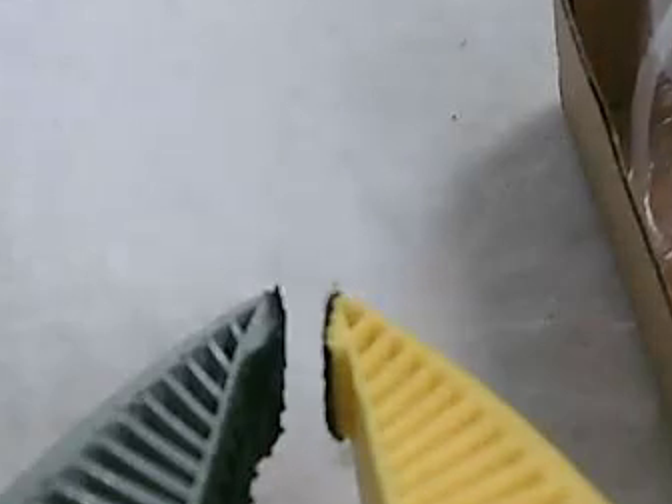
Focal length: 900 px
Q: What's the straight distance from pixel (465, 61) over to pixel (143, 271) (centimeters)?
A: 9.0
Q: closest to cam between pixel (465, 61) and pixel (661, 393)?
A: pixel (661, 393)
Q: Work out how far pixel (85, 39) is from the camera's viewpoint. Use centimeters.
A: 24.2
